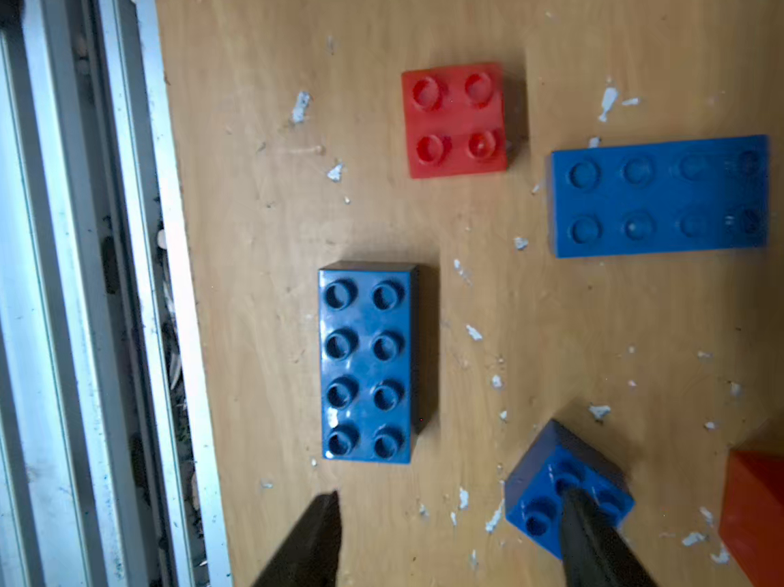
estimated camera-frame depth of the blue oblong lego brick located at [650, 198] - 0.14 metres
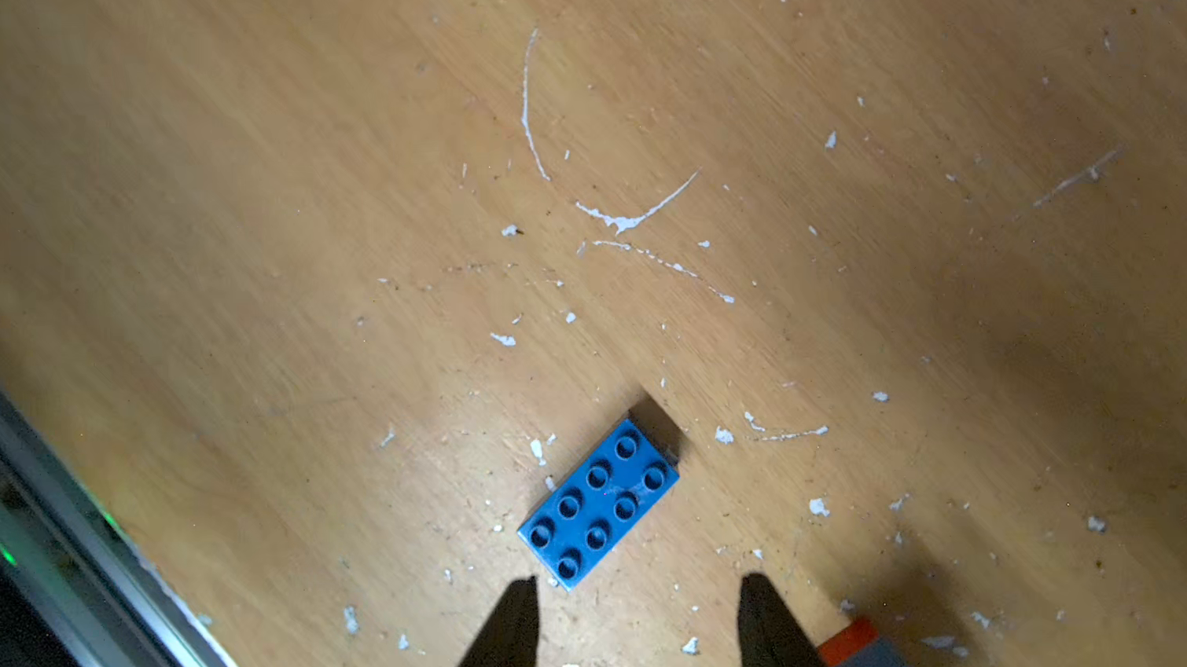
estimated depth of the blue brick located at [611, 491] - 0.21 metres
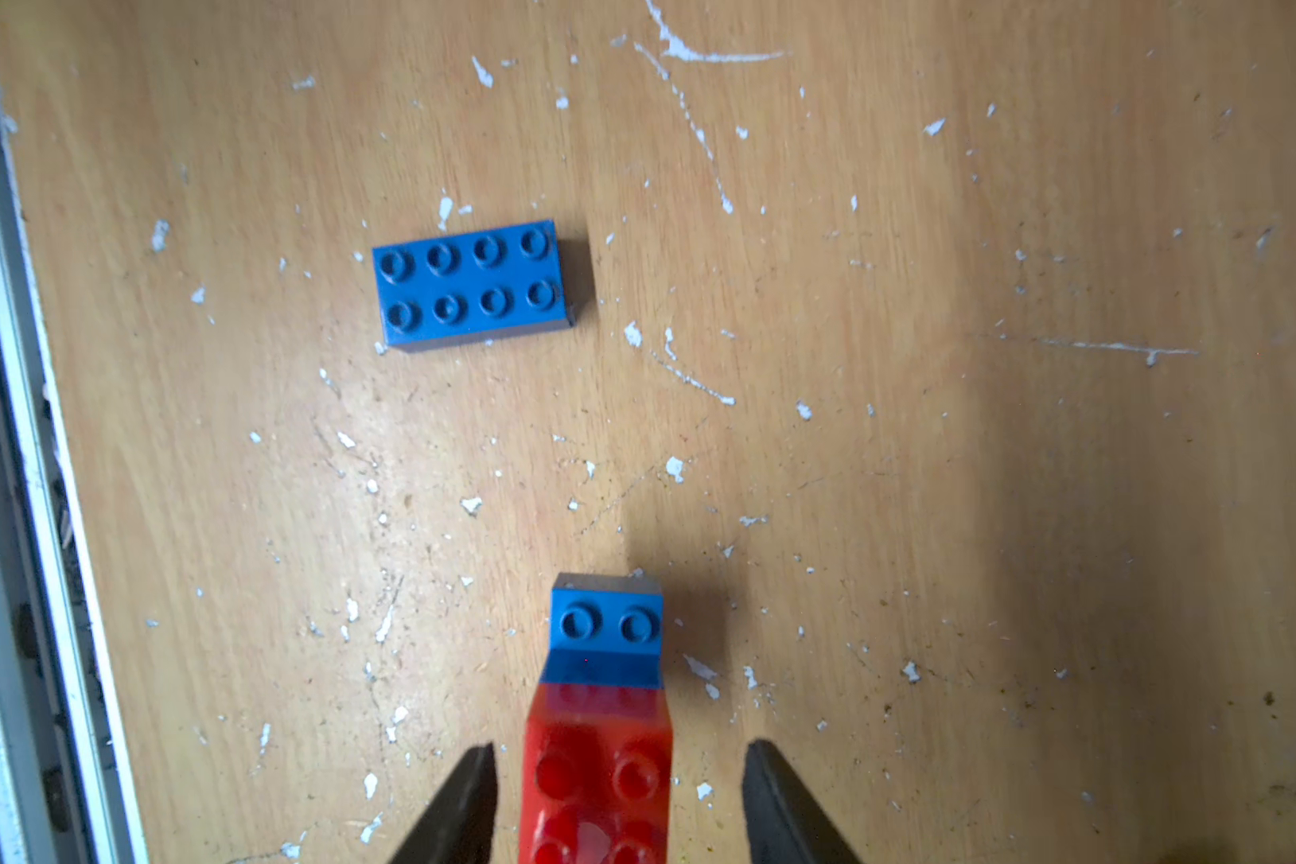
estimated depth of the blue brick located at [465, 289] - 0.18 metres
